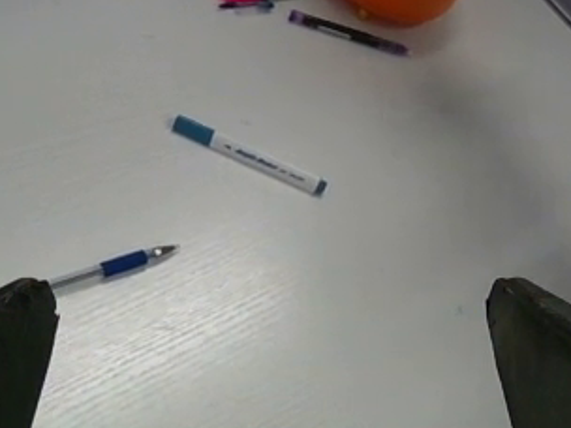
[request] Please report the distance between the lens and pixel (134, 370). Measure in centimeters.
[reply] 43.6cm
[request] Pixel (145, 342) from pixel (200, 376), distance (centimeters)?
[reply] 3.9cm
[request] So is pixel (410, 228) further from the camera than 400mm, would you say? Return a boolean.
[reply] true
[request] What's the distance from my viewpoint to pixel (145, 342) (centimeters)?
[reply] 44.8cm
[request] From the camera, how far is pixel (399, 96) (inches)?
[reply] 25.2in
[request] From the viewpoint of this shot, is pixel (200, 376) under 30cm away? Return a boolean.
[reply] false
